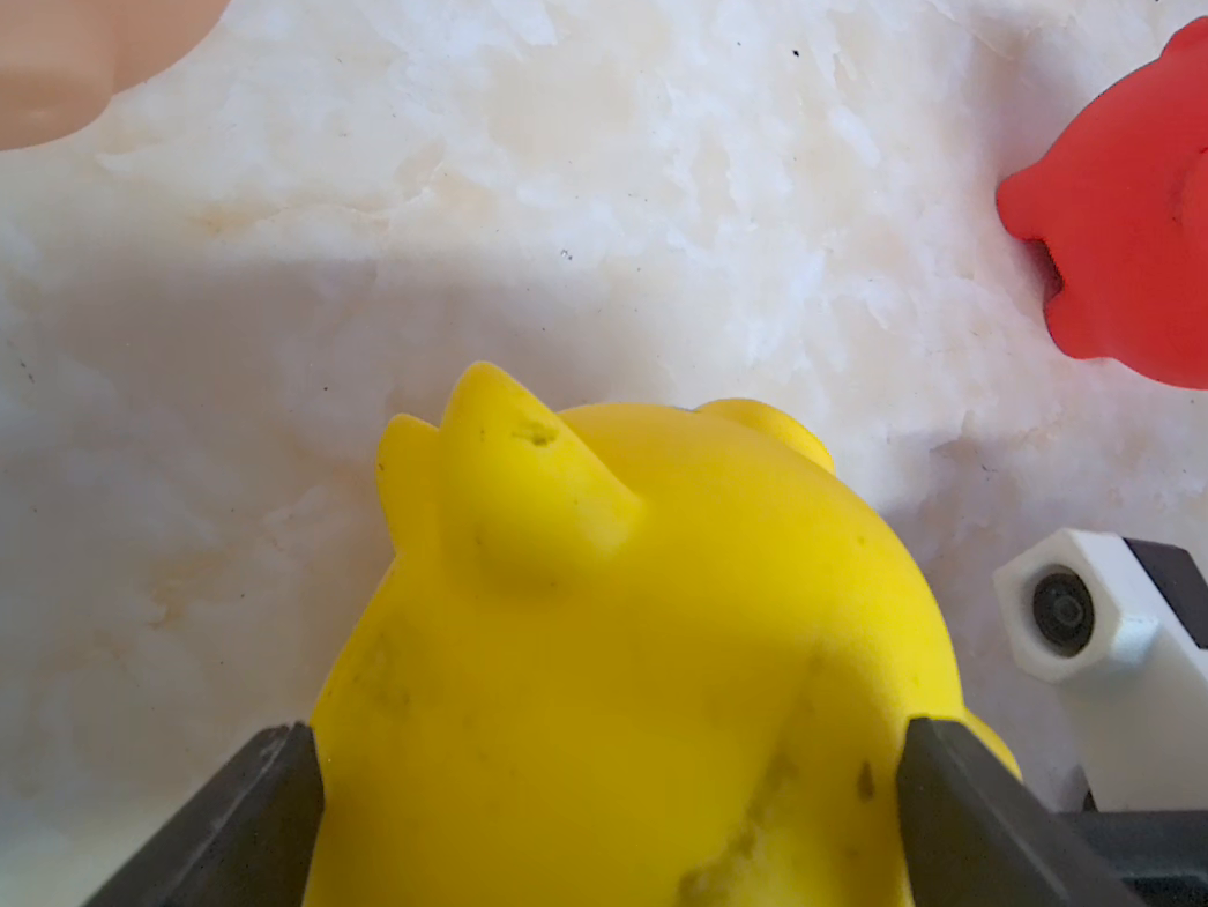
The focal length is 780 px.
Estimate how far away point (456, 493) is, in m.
0.094
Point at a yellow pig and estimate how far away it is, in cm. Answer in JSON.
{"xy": [648, 651], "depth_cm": 8.8}
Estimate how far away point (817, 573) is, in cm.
9.6
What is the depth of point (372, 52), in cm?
19.9
